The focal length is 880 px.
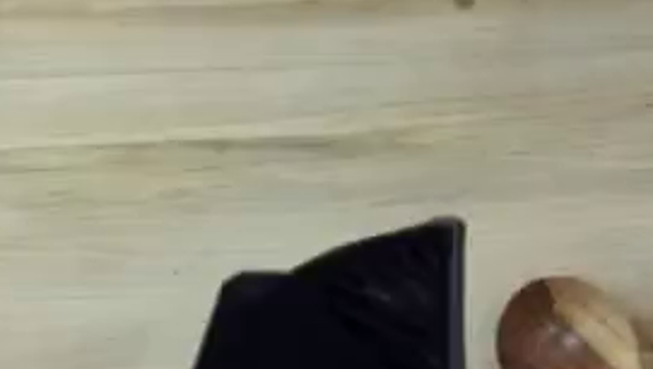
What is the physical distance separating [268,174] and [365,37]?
0.344ft

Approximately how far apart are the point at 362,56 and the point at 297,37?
43mm

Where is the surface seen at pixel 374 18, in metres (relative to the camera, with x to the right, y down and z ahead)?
(0.031, -0.104, 0.548)

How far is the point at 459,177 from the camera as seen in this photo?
503 mm

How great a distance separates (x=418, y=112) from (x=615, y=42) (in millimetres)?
130

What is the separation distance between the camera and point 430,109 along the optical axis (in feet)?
1.709

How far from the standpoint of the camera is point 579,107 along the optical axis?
50.8 cm

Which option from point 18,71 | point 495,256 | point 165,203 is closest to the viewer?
point 495,256

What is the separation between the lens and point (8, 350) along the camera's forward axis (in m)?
0.506

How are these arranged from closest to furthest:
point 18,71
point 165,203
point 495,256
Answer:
point 495,256
point 165,203
point 18,71

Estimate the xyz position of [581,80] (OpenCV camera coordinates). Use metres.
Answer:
(0.154, -0.063, 0.514)

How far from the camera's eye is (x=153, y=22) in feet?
1.858

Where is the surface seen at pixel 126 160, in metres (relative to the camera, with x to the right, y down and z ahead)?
(-0.114, -0.014, 0.535)

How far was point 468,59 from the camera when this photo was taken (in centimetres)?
52.9

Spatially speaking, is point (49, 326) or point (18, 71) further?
point (18, 71)

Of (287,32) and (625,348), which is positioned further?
(287,32)

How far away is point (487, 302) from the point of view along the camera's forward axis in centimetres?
47.6

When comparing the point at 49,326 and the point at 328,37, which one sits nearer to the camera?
the point at 49,326

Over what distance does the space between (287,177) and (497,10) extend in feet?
0.545

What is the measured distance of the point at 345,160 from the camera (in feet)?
1.695

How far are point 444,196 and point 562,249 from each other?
0.074 metres

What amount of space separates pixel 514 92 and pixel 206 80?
18.6 cm

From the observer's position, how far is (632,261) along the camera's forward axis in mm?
472
